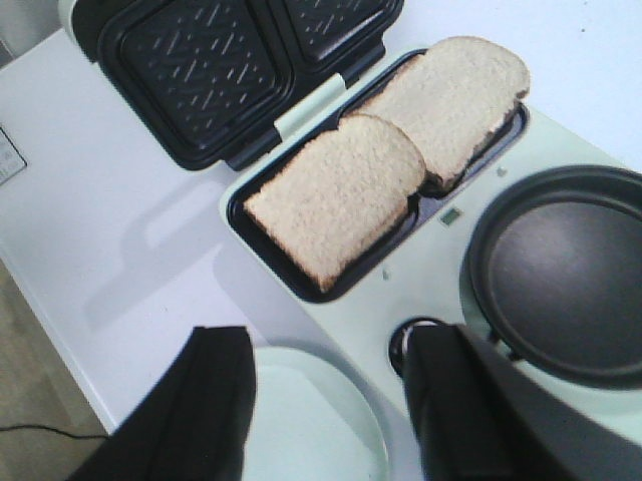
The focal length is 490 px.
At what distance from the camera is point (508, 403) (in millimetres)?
80

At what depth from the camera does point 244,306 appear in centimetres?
44.4

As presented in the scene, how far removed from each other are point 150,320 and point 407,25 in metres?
0.42

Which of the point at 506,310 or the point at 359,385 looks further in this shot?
the point at 359,385

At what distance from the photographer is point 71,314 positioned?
1.543ft

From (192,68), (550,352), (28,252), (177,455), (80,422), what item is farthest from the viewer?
(80,422)

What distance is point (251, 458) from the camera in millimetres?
382

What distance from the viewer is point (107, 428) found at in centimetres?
41.7

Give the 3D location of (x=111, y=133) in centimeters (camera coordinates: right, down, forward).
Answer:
(-23.2, -10.7, 55.9)

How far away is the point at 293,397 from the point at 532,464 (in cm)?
34.6

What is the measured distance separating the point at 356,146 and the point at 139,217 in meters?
0.24

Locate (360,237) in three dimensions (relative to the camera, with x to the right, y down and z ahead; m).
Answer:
(0.033, 0.007, 0.377)

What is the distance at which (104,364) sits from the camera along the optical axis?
1.453 feet

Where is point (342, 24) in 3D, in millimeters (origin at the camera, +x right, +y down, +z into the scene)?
(21, -173, 421)

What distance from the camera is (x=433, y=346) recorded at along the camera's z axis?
10.4cm

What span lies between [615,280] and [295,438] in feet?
0.86

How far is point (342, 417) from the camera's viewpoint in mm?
384

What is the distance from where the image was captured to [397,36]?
0.55 metres

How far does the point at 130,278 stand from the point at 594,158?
417 mm

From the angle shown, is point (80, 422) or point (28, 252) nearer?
point (28, 252)

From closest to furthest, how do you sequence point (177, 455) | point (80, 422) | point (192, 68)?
point (177, 455)
point (192, 68)
point (80, 422)

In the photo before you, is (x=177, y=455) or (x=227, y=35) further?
(x=227, y=35)

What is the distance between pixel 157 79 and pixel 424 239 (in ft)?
0.75
